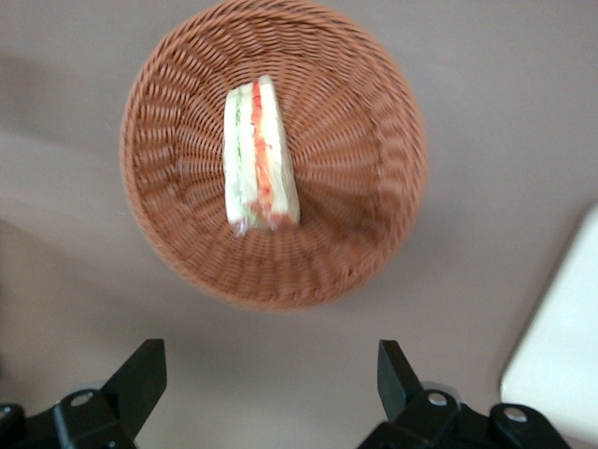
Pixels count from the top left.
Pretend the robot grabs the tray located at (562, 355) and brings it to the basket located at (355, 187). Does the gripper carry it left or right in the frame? left
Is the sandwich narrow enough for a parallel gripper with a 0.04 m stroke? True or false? false
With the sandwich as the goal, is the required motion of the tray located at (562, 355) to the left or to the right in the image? left
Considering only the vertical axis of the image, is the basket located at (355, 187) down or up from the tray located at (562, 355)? up
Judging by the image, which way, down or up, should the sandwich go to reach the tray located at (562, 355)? down
